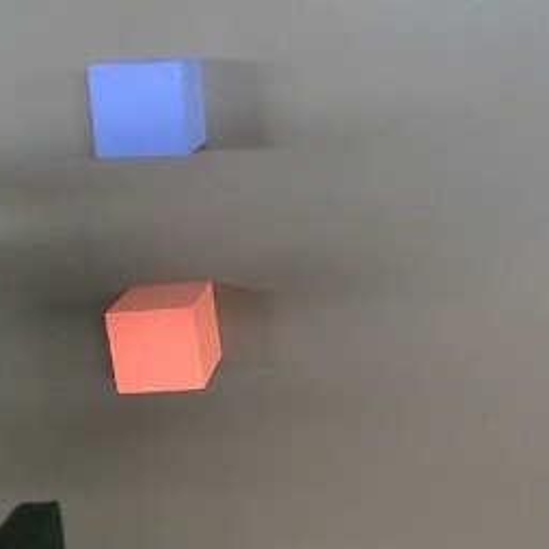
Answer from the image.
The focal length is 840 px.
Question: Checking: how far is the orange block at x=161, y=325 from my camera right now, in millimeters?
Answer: 576 mm.

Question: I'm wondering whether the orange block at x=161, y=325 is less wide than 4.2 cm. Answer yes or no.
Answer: No.

